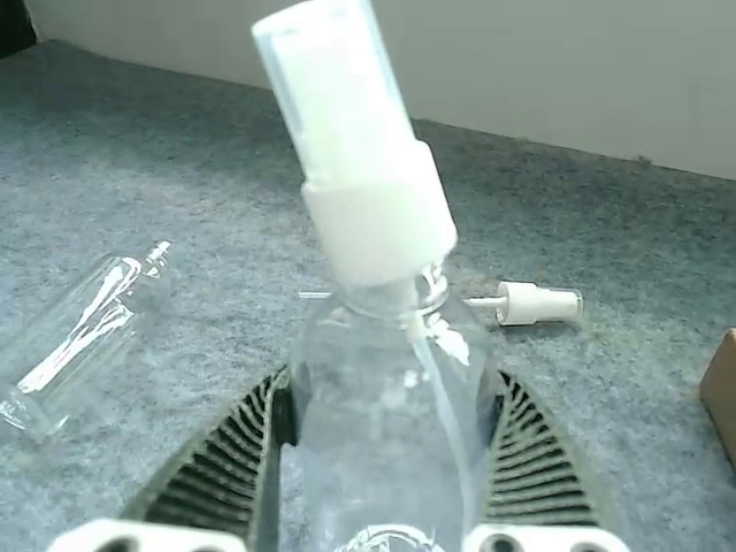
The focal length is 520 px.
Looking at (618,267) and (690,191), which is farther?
(690,191)

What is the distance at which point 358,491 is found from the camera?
0.10m

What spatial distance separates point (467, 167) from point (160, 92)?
0.33m

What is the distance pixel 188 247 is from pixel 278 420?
0.26 metres

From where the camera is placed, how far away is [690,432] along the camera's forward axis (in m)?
0.23

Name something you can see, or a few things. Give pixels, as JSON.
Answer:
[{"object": "clear capped bottle", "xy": [381, 346]}]

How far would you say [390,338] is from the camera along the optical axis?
0.09 metres

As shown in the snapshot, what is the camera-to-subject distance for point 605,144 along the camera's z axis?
1.378 ft

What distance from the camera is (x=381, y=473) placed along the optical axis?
101 mm

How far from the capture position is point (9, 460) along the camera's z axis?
21.7cm

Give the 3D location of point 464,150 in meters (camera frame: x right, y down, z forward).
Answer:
(0.069, -0.105, 0.431)

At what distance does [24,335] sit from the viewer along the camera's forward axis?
0.892ft

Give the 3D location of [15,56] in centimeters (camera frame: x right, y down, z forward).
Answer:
(-44.0, -26.4, 61.9)

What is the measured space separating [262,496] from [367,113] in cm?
6.0

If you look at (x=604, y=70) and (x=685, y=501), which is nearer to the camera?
(x=685, y=501)

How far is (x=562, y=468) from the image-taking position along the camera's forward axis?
89mm

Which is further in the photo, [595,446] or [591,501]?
[595,446]

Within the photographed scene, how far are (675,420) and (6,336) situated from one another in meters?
0.33
